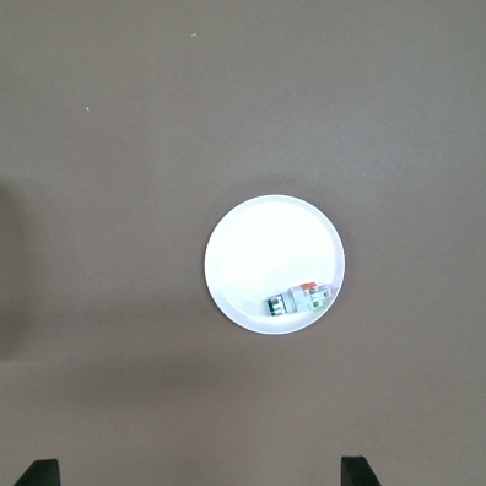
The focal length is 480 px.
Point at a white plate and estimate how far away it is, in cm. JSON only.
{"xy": [274, 243], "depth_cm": 63.6}
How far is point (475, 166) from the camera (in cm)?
61.5
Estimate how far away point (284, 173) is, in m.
0.62
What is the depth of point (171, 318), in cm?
66.2
